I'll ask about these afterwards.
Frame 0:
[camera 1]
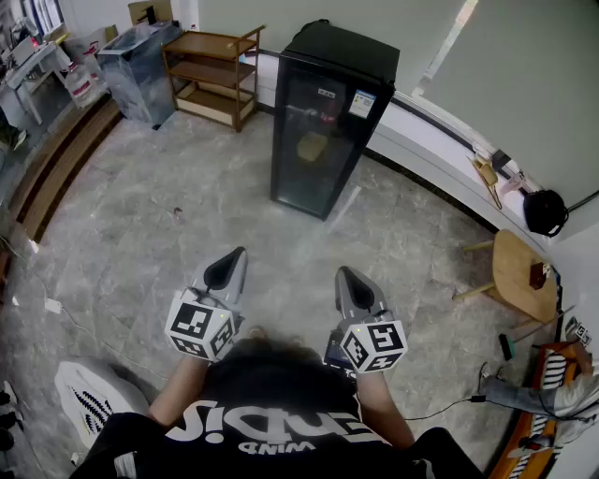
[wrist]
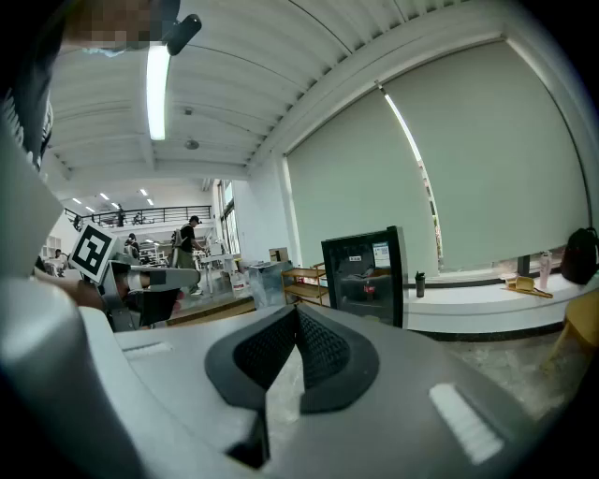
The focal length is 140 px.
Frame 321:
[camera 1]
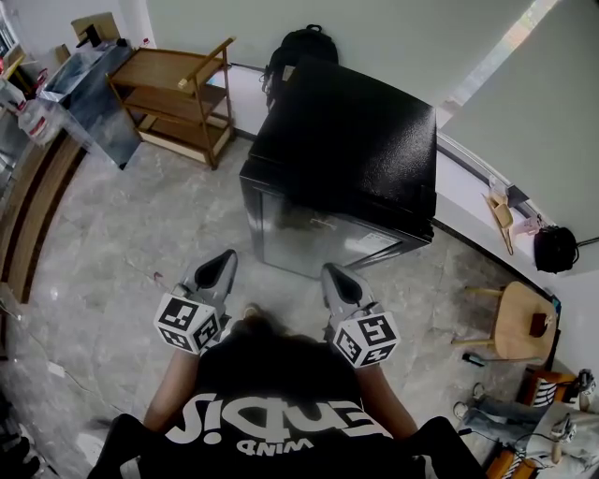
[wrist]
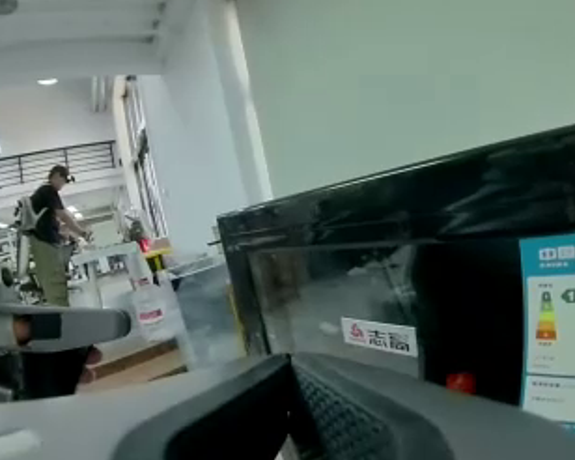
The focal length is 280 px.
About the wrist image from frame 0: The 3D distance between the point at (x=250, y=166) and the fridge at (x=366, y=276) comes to 10.9 feet.
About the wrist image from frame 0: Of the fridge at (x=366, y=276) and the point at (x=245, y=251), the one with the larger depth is the point at (x=245, y=251).
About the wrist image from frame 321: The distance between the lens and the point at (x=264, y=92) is 5.7 feet.
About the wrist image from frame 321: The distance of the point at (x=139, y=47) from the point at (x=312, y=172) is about 8.1 feet.
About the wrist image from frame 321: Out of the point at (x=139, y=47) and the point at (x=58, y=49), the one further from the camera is the point at (x=139, y=47).
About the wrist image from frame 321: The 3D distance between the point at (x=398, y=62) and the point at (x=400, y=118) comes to 0.8 feet.
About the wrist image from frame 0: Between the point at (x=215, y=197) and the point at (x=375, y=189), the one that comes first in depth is the point at (x=375, y=189).
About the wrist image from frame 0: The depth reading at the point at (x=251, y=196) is 10.6 feet.
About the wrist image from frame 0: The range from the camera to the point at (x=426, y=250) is 3.7 feet.
